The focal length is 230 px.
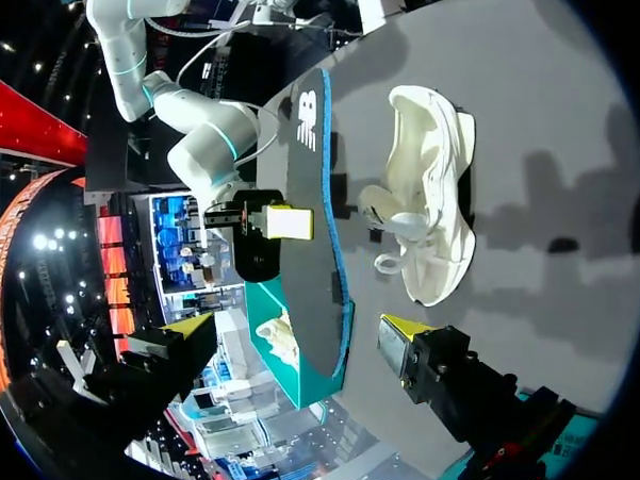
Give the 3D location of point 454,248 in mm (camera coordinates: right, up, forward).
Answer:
(163, -11, 239)

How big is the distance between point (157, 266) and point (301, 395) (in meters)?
5.614

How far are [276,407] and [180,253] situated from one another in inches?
161.60

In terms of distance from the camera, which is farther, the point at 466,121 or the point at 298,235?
the point at 466,121

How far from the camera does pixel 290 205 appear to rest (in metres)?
0.184

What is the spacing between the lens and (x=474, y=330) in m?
0.256

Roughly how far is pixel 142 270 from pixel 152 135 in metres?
4.190

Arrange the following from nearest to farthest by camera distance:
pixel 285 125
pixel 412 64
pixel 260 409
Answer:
pixel 412 64
pixel 285 125
pixel 260 409

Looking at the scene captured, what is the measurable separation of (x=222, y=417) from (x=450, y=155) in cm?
538.2

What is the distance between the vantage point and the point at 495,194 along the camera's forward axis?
8.83 inches

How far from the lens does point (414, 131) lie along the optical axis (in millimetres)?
260

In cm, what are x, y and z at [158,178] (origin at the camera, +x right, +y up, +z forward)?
(-162.7, 62.7, 178.9)

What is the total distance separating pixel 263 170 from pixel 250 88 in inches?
73.72

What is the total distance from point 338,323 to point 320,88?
0.545ft

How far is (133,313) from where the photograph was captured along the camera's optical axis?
162.58 inches

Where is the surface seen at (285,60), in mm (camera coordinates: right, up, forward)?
(-367, 2119, 2009)

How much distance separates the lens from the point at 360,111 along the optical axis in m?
0.403

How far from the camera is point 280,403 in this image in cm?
344.3

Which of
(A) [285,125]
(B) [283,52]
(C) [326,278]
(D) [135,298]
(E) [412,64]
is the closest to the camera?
(C) [326,278]

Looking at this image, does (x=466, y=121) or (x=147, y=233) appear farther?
(x=147, y=233)

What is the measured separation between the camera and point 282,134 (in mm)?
688

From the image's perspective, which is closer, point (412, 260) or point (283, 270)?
point (283, 270)

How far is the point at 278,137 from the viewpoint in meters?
0.712
